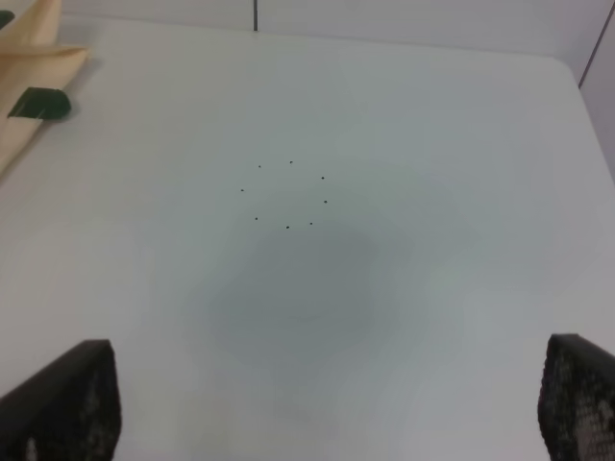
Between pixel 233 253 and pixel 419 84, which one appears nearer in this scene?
pixel 233 253

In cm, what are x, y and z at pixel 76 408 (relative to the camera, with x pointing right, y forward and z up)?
(-4.4, 11.2, -3.4)

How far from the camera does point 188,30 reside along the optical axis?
70.1 centimetres

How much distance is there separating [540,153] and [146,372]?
41.2cm

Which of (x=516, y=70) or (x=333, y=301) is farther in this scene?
(x=516, y=70)

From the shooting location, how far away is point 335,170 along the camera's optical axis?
1.779 ft

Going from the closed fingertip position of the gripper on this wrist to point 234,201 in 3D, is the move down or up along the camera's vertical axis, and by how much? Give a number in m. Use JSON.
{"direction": "up", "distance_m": 0.056}

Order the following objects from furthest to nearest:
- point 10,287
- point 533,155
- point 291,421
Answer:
point 533,155
point 10,287
point 291,421

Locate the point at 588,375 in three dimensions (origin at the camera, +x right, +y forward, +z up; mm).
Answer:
(52, 110, -27)

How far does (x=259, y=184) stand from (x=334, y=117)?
0.125 m

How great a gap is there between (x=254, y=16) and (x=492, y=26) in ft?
0.904

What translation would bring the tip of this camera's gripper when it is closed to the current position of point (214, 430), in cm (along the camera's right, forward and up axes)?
(-6.1, 24.4, -9.4)

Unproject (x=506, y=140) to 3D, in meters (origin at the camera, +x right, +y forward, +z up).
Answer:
(0.194, 0.579, 0.089)

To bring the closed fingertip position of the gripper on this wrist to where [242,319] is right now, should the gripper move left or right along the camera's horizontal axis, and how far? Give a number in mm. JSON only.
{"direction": "left", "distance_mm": 51}

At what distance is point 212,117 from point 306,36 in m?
0.190

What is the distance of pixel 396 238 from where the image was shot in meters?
0.486

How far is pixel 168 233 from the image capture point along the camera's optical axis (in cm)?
48.0

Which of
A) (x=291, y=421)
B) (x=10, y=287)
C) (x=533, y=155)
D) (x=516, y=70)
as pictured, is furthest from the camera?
(x=516, y=70)

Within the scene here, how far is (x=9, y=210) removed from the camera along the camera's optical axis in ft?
1.613

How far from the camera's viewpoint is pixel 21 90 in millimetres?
590

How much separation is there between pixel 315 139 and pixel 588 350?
47.6 centimetres

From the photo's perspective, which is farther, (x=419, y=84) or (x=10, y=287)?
(x=419, y=84)

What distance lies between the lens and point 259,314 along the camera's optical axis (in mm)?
427

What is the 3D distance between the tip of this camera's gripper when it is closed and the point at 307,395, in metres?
0.275

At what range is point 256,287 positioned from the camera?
0.445 metres

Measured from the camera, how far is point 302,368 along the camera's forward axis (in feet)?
1.304

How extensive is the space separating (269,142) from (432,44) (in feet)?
0.861
